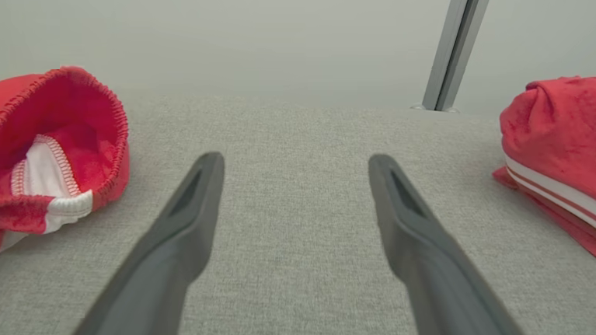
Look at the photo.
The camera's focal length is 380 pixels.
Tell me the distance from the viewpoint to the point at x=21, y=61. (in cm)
76.6 centimetres.
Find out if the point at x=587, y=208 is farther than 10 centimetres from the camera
Yes.
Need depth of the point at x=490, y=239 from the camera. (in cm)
27.0 centimetres.
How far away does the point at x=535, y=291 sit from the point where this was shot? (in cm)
23.7 centimetres.
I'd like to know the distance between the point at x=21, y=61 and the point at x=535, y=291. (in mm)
929 millimetres.
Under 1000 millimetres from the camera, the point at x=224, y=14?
Yes.
